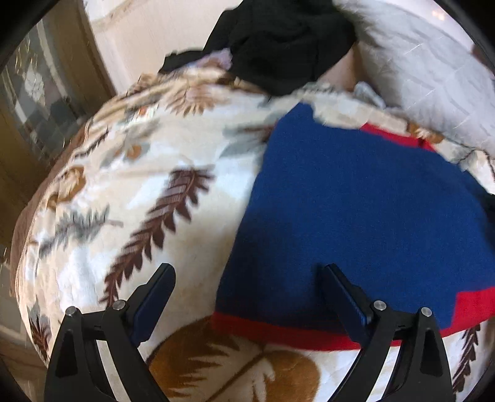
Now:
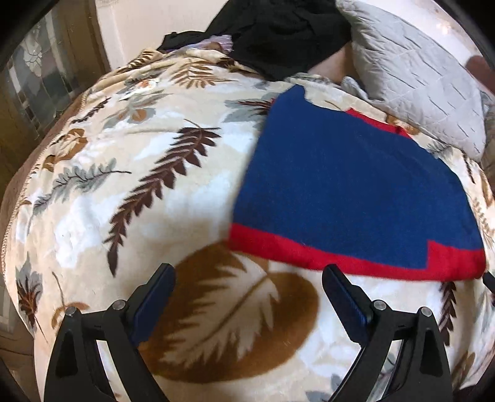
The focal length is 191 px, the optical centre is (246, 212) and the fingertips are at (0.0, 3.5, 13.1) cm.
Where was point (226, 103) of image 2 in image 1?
[225, 132]
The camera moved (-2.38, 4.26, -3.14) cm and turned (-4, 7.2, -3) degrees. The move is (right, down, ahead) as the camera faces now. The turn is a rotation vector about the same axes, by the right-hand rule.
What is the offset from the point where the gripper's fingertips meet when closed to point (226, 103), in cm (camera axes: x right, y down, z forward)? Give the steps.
In image 1: (225, 132)
Lens distortion: noticeable, but triangulation still works here
Without the rotation = (225, 132) rotated by (4, -7.2, 3) degrees = (204, 112)
Parallax in x = 204 − 226 = -22 px
Pixels from centre = 204 − 246 = -42 px
Depth = (focal length × move right − pixels from centre × move ahead) / parallax = (191 × (-2.38) − (-42) × (-3.14)) / (-22) = (-454.58 − 131.88) / (-22) = -586.46 / (-22) = 26.7 cm
Right of the camera ≈ -3.2 cm
Down from the camera ≈ -17.5 cm
Offset = (right, down, depth) − fingertips = (-3.2, -17.5, 26.7) − (0.0, 3.5, 13.1) = (-3.2, -21.0, 13.6) cm
Between the fingers? no
